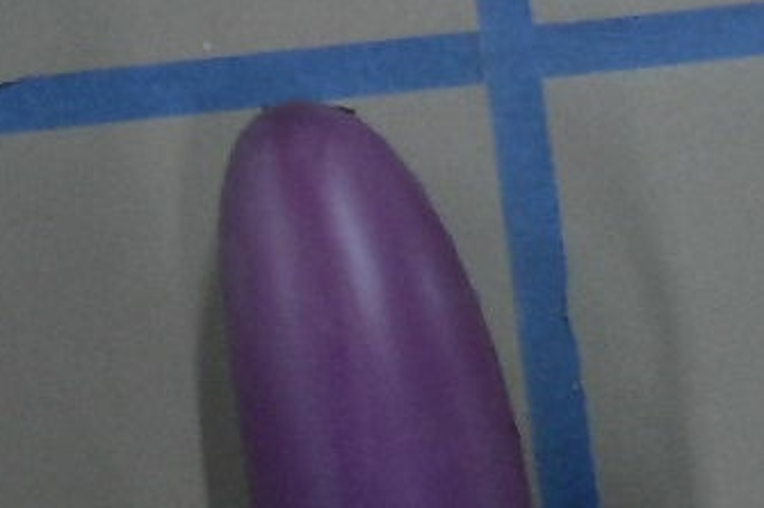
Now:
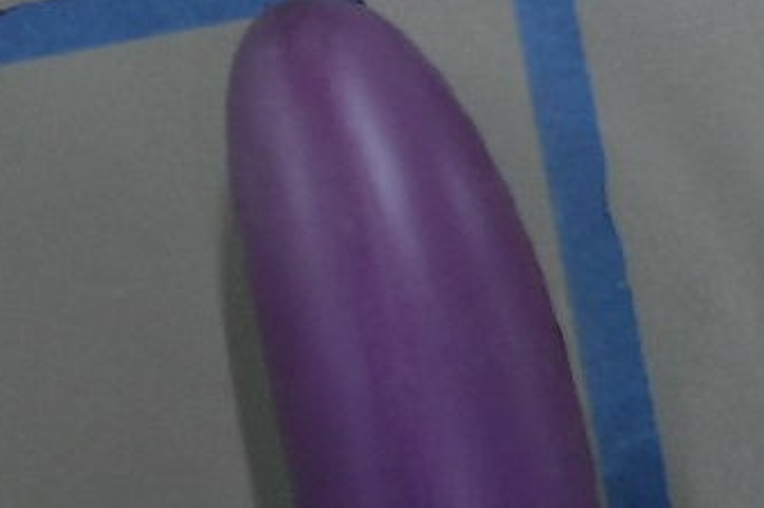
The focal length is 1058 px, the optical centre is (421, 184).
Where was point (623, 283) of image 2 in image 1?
[576, 385]
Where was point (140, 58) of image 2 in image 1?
[136, 139]
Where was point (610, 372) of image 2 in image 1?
[558, 468]
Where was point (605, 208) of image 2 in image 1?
[563, 313]
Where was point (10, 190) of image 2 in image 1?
[0, 256]
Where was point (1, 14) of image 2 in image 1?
[5, 87]
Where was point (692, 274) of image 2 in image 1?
[639, 380]
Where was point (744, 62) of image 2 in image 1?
[697, 187]
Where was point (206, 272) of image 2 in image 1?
[184, 348]
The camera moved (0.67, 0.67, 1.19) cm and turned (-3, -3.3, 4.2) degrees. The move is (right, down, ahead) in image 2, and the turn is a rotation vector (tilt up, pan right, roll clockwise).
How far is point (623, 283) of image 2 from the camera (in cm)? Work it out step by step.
Same point in image 1: (576, 385)
Lens distortion: small
With the camera's turn undone = (576, 385) rotated by (3, 3.3, -4.2) degrees = (650, 316)
Disparity in y = 316 - 283 = 33 px
Pixels from centre = 316 - 184 = 132 px
Depth = (focal length · move down - pixels from centre · move ahead) / disparity = (1058 · 0.67 - 132 · 1.19) / 33 = (708.86 - 157.08) / 33 = 551.78 / 33 = 16.7 cm
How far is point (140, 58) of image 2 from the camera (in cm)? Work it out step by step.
Same point in image 1: (136, 139)
Lens distortion: small
With the camera's turn undone = (136, 139) rotated by (3, 3.3, -4.2) degrees = (195, 103)
Disparity in x = 195 - 140 = 55 px
Pixels from centre = 195 - 421 = -226 px
Depth = (focal length · move right - pixels from centre · move ahead) / disparity = (1058 · 0.67 - (-226) · 1.19) / 55 = (708.86 - (-268.94)) / 55 = 977.8 / 55 = 17.8 cm
